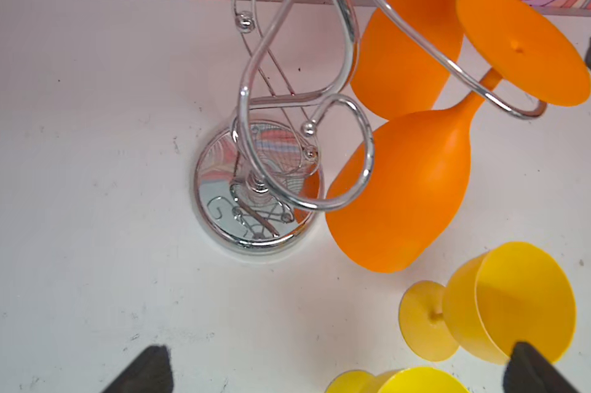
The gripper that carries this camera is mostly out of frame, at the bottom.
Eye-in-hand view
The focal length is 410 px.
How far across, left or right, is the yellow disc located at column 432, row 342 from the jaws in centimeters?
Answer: 11.0 centimeters right
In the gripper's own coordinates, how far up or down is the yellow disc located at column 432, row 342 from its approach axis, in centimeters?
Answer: 28.8 centimeters down
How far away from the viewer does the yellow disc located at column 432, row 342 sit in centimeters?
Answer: 43.6 centimeters
